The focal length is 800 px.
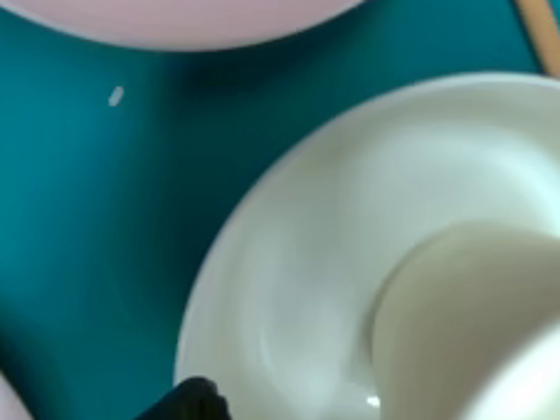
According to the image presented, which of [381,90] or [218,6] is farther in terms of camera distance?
[381,90]

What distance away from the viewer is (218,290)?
172mm

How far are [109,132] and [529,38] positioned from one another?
0.105 meters

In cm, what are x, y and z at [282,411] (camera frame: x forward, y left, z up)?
(18.8, -0.1, -4.5)

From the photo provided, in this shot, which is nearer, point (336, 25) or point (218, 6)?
point (218, 6)

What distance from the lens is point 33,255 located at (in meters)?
0.199

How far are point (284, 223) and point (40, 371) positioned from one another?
0.234 feet

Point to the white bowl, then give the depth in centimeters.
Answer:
[287, 280], 18.6 centimeters

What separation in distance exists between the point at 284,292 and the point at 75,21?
7.7cm

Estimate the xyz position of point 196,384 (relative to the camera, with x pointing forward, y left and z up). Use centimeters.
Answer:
(9.5, 0.9, -1.9)

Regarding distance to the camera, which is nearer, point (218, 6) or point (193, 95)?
point (218, 6)

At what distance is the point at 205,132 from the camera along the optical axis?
196 millimetres

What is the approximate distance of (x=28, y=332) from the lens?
0.664 ft

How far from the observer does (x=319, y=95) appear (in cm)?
19.6

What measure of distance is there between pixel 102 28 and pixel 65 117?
0.055 m

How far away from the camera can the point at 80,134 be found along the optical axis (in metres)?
0.194

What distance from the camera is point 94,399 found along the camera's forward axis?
20.6 cm

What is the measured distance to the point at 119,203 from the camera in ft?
0.649
